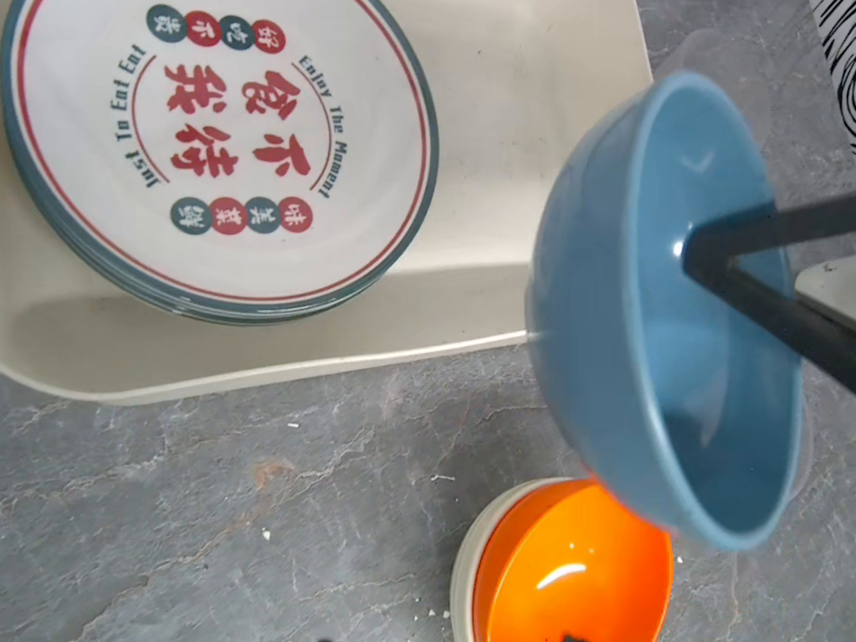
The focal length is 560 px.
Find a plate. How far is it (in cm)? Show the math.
Pixel: (222, 120)
Edges: (3, 113), (434, 113)
Size in the image = 434 - 3 = 431 px
Physical size ≈ 19.9 cm
Distance from the camera = focal length · physical size / size in the image = 560 · 19.9 / 431 = 25.9 cm
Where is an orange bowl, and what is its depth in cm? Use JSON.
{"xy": [573, 573], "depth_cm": 29.9}
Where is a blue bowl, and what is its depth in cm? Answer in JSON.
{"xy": [612, 332], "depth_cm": 12.0}
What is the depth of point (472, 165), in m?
0.377
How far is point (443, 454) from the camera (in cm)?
33.6
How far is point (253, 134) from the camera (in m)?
0.293
